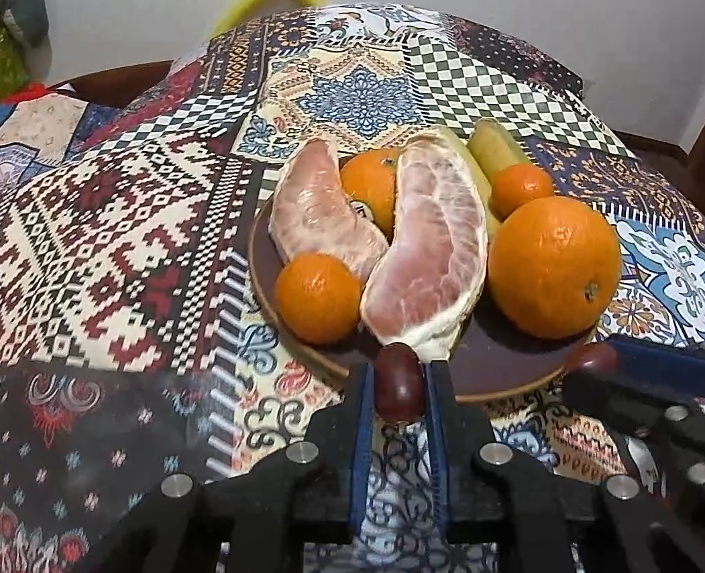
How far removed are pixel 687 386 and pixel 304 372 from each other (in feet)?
0.517

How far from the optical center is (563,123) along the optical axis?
385 mm

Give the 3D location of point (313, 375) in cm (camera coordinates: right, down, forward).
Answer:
(-1.7, 3.8, 17.3)

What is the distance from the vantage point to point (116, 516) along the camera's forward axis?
11.9cm

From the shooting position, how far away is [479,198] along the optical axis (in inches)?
7.73

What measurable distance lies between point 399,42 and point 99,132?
1.265ft

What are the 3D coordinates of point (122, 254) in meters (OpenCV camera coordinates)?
(-0.124, -0.016, 0.197)

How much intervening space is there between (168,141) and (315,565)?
28.2 centimetres

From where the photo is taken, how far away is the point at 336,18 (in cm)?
45.9

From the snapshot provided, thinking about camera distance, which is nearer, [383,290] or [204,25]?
[383,290]

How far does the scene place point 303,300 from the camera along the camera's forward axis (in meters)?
0.155

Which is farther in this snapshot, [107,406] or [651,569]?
[107,406]

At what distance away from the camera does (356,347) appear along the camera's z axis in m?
0.168

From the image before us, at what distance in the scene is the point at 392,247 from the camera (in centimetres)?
17.2

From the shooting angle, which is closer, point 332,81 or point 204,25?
point 332,81

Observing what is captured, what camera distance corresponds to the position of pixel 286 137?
338mm

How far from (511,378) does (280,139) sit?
0.886 ft

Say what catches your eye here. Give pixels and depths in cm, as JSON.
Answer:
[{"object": "patchwork cloth", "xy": [85, 253], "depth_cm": 19.6}, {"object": "brown plate", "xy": [487, 368], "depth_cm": 17.2}, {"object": "small dark red fruit", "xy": [398, 397], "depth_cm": 11.5}]
